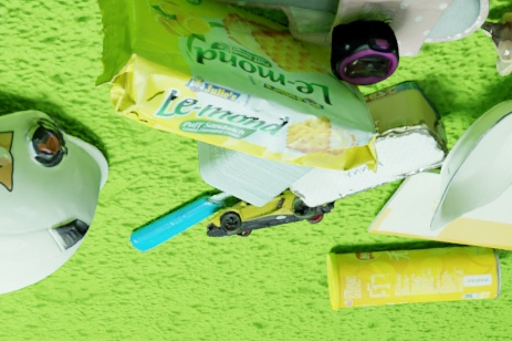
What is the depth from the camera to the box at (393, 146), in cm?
105.0
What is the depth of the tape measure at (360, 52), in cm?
84.9
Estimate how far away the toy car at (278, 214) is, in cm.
115.3
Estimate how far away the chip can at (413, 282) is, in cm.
128.8
